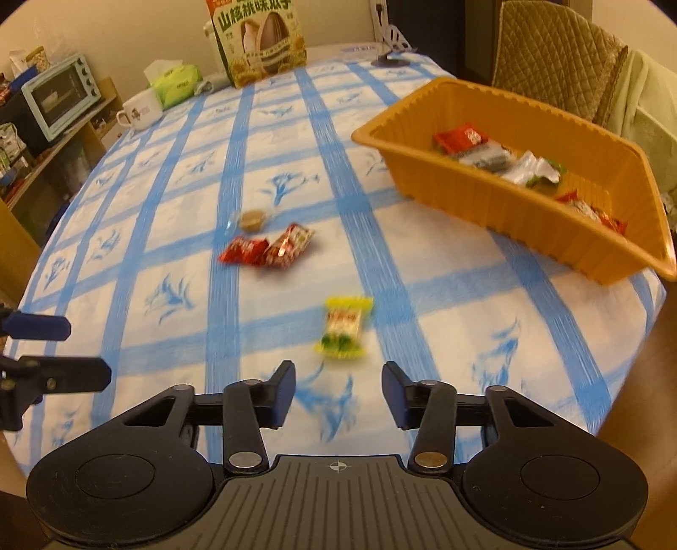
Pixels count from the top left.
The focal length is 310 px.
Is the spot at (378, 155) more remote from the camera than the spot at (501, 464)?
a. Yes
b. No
a
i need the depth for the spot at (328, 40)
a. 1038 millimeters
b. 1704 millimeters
a
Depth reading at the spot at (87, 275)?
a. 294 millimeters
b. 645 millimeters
a
